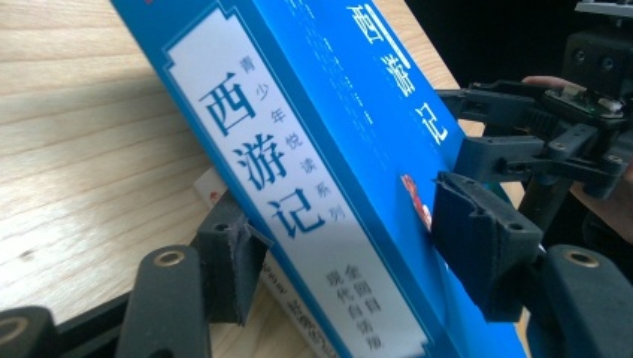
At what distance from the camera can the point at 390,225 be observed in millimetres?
71

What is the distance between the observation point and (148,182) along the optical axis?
10.8 cm

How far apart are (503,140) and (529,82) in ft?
0.430

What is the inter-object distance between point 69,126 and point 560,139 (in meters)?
0.210

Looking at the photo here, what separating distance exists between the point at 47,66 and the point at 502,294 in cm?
14.3

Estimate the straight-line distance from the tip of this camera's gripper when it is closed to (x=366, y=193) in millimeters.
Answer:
46

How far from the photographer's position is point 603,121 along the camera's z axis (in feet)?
0.562

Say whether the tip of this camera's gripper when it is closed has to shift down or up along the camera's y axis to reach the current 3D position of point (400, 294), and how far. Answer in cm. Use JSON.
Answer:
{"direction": "down", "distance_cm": 1.8}

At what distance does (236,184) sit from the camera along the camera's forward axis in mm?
76

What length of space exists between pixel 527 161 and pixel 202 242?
15.6 cm

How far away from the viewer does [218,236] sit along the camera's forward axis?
6.7 cm

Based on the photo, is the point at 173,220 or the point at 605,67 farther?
the point at 605,67

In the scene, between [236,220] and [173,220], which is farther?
[173,220]

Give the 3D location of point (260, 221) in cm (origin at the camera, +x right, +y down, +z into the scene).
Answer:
(-1.3, 1.0, 7.6)

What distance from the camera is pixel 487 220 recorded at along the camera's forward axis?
0.070m

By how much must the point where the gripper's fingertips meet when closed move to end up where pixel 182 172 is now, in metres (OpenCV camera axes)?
(-0.059, -0.010, 0.005)

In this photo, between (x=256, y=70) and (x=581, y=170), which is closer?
(x=256, y=70)

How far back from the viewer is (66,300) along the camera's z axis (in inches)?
3.22

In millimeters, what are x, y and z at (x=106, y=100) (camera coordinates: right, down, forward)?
(-72, -27, 110)

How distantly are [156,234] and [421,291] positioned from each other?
81mm

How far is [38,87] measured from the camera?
0.320 feet

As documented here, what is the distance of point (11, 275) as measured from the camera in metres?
0.077

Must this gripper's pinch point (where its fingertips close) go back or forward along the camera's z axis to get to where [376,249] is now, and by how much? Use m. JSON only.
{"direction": "back", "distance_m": 0.044}

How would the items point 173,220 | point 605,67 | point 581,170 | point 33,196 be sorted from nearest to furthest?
1. point 33,196
2. point 173,220
3. point 581,170
4. point 605,67

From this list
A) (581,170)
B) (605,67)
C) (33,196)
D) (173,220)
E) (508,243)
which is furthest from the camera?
(605,67)

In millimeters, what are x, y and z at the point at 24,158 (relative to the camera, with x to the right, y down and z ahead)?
(-80, -6, 88)

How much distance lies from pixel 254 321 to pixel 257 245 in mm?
46
